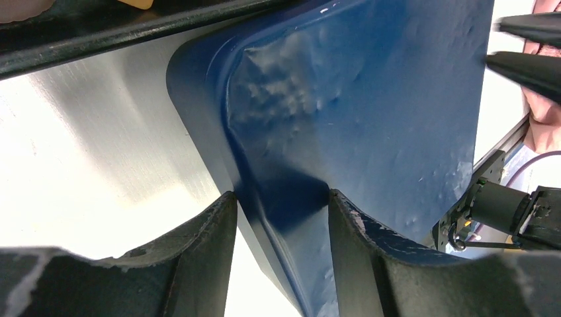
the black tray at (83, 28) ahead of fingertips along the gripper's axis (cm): 3.0
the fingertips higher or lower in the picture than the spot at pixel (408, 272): higher
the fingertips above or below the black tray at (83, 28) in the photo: below
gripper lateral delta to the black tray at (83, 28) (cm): 7.7 left
